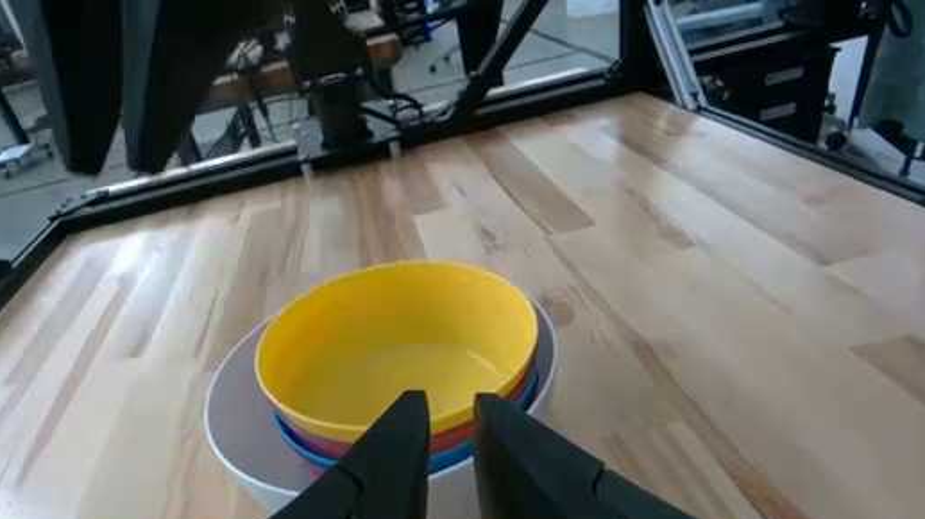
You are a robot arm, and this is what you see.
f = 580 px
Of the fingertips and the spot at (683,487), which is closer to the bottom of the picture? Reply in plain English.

The spot at (683,487) is nearer the bottom of the picture than the fingertips.

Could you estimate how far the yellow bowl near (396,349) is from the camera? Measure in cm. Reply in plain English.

The yellow bowl near (396,349) sits 31.0 cm from the camera.

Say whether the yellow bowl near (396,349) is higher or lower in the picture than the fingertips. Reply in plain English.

The yellow bowl near (396,349) is higher in the picture.

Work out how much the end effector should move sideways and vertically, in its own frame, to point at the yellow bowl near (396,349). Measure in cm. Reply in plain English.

The in-plane displacement from the gripper axis to the yellow bowl near (396,349) amounts to 1.3 cm left and 6.1 cm down.

